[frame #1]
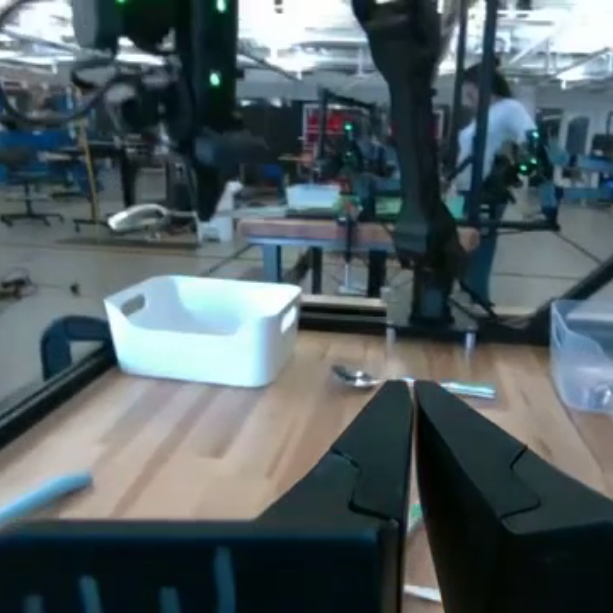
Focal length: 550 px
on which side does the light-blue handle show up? left
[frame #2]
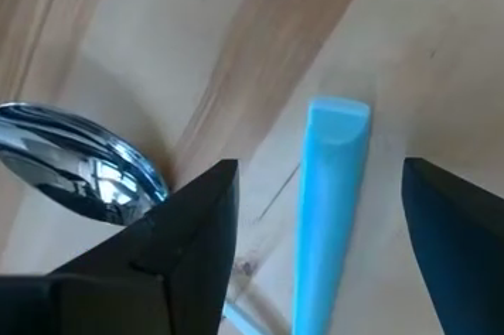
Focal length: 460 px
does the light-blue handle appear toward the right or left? right
